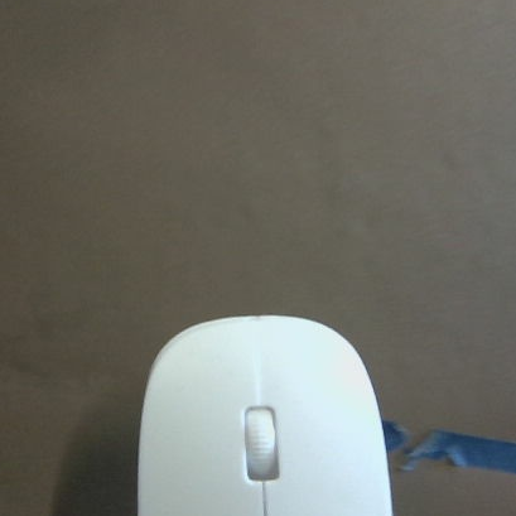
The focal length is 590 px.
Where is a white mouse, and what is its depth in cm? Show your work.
Position in the image: (263, 458)
Edges: (140, 434), (381, 434)
Span in pixels = 381 − 140 = 241 px
Real span ≈ 4.9 cm
Distance from the camera = focal length × real span ÷ span in pixels = 590 × 4.9 ÷ 241 = 12.0 cm
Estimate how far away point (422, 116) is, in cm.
19.2
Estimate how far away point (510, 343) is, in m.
0.192
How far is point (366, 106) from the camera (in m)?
0.192
